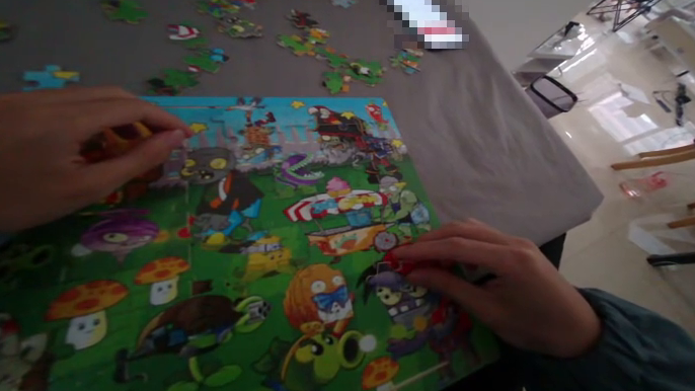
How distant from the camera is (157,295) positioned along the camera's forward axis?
222 mm

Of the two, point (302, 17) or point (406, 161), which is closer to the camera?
point (406, 161)

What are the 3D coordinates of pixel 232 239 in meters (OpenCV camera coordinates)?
(-0.072, 0.034, 0.242)

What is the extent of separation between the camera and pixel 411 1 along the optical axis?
37.4 cm

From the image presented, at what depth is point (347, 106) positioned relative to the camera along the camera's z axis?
1.001 feet

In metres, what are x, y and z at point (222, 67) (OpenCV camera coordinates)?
(-0.111, -0.153, 0.288)

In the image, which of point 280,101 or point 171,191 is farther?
point 280,101

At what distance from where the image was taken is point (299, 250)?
249mm

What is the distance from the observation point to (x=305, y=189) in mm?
265

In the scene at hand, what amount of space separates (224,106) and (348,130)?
0.106 metres

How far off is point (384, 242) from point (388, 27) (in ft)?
1.133

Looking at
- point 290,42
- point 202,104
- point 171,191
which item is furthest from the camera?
point 290,42

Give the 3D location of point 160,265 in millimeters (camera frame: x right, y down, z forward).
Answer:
(-104, 48, 227)

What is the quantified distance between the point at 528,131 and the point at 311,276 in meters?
0.323

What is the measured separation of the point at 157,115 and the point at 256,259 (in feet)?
0.433

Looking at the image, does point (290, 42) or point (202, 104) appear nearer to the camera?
point (202, 104)

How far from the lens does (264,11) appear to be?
0.320m

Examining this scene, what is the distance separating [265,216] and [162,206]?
0.204 ft

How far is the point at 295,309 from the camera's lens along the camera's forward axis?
23.5 centimetres

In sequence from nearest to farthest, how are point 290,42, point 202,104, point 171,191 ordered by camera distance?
1. point 171,191
2. point 202,104
3. point 290,42

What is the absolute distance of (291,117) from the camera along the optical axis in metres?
0.286

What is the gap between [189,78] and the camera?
0.276 meters

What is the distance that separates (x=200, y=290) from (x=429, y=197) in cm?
18.2
